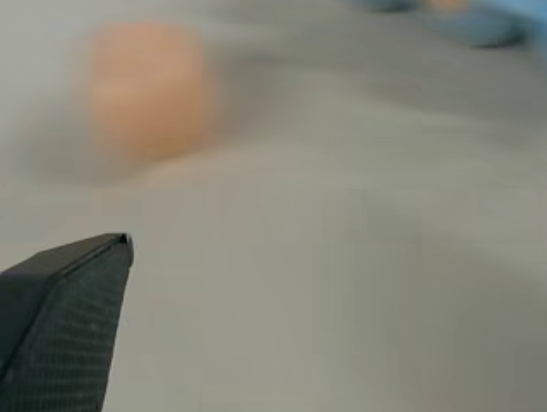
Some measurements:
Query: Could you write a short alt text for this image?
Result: Close view of a black gripper fingertip above a grey surface with blurred objects in the background.
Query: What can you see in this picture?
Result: A dark, ridged gripper finger reaches in over a plain grey surface, with a blurry orange-tan object and some bluish shapes beyond it.
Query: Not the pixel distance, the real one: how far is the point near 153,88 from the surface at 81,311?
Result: 11.9 centimeters
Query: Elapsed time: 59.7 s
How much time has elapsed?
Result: The elapsed time is 59.7 seconds.
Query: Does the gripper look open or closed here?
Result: Can't tell; only one finger shows
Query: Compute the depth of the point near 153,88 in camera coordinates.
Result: 19.1 centimeters
